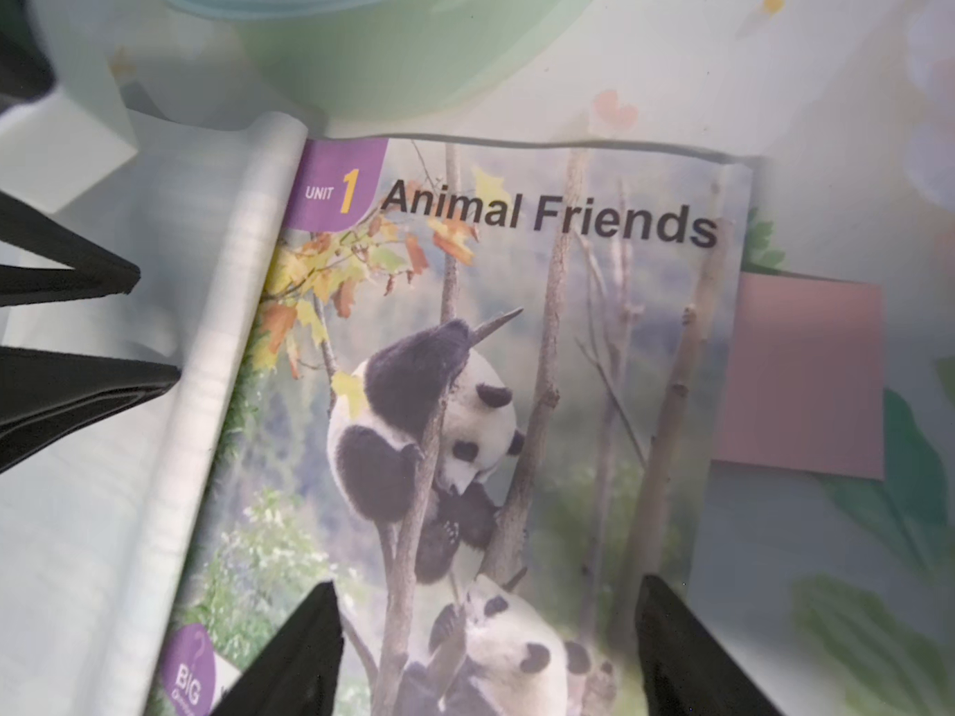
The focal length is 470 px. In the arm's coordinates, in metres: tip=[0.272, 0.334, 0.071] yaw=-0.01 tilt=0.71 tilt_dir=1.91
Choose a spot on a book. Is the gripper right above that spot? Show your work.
Book: at (462, 458)
Going straight down, the gripper lands at: (519, 535)
Gap right in the image ≈ -0.017 m
Gap up in the image ≈ 0.021 m
Image right, in the arm's axes = (cos(yaw), sin(yaw)) = (cos(-0.01), sin(-0.01)) = (1.000, -0.010)
Image up, in the arm's axes = (-sin(yaw), cos(yaw)) = (0.010, 1.000)
Move = gap right · image right + gap up · image up = -0.017 · (1.000, -0.010) + 0.021 · (0.010, 1.000) = (-0.017, 0.021) m
Goal = tip + move = (0.272, 0.334) + (-0.017, 0.021) = (0.255, 0.355) m
Distance to move = √((-0.017)² + 0.021²) = 0.027 m
Lined up (within 0.02 m)? 0.027 ≥ 0.02, so no
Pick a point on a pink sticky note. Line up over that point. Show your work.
Pink sticky note: at (803, 397)
Going straight down, the gripper lands at: (519, 535)
Gap right in the image ≈ 0.083 m
Gap up in the image ≈ 0.039 m
Image right, in the arm's axes = (cos(yaw), sin(yaw)) = (cos(-0.01), sin(-0.01)) = (1.000, -0.010)
Image up, in the arm's axes = (-sin(yaw), cos(yaw)) = (0.010, 1.000)
Move = gap right · image right + gap up · image up = 0.083 · (1.000, -0.010) + 0.039 · (0.010, 1.000) = (0.083, 0.038) m
Goal = tip + move = (0.272, 0.334) + (0.083, 0.038) = (0.355, 0.372) m
Distance to move = √(0.083² + 0.038²) = 0.091 m
Lined up to begin with (within 0.02 m)? 0.091 ≥ 0.02, so no
